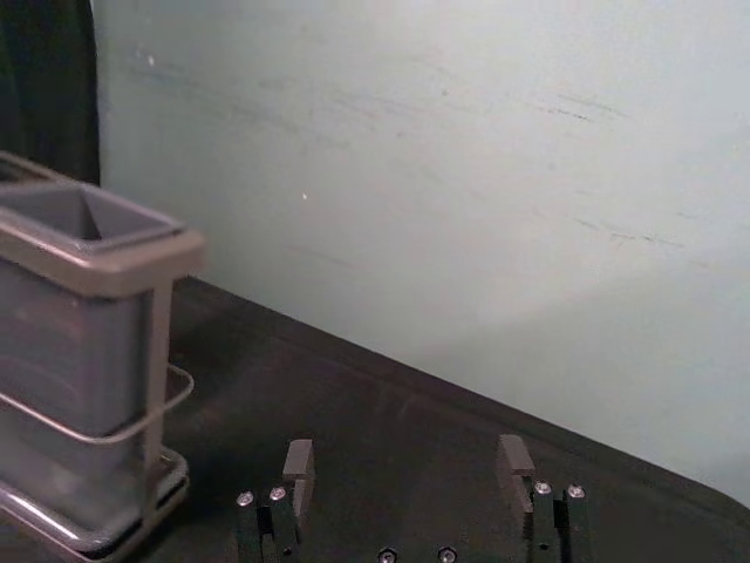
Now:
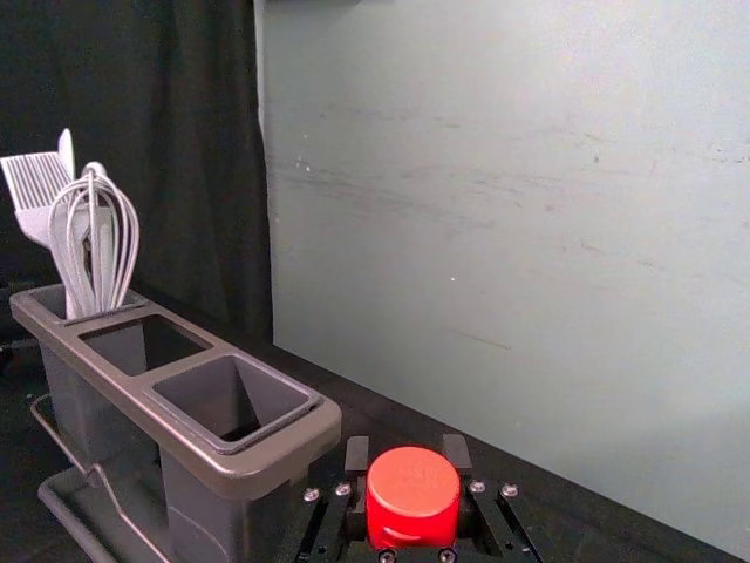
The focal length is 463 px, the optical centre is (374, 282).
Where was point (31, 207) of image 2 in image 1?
out of view
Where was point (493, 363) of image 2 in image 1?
[337, 280]
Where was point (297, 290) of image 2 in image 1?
[131, 199]
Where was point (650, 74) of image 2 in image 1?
[495, 20]
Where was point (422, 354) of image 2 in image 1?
[269, 272]
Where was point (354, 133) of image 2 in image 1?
[208, 27]
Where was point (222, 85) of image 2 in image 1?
out of view
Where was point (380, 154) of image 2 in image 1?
[236, 56]
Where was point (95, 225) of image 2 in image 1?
out of view
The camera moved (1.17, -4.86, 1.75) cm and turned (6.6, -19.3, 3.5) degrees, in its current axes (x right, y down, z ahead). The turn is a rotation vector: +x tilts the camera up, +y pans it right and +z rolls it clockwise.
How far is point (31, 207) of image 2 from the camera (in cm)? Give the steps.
Same point in image 1: out of view, so can't triangulate
Estimated depth ≈ 26.5 cm
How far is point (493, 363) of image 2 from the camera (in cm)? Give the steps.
Same point in image 1: (337, 280)
Lens distortion: small
With the camera's turn undone = (337, 280) rotated by (-6.6, 19.3, -3.5) degrees = (498, 332)
Parallax in y = 332 - 363 = -31 px
Pixels from centre = 332 - 282 = 50 px
Depth = (focal length * move down - pixels from centre * move ahead) / parallax = (463 * (-4.86) - 50 * 1.75) / (-31) = (-2250.18 - 87.5) / (-31) = -2337.68 / (-31) = 75.4 cm
